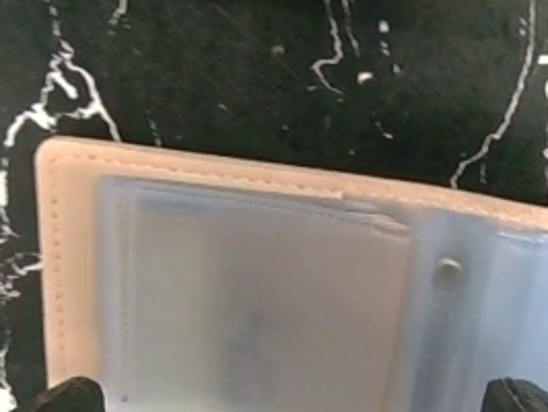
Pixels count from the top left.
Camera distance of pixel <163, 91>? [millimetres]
156 mm
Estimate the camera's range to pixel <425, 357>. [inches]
6.2 in
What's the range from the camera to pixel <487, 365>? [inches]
6.1 in
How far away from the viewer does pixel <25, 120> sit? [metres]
0.164 m
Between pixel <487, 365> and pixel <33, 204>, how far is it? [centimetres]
9.7 cm
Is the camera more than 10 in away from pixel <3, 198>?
no
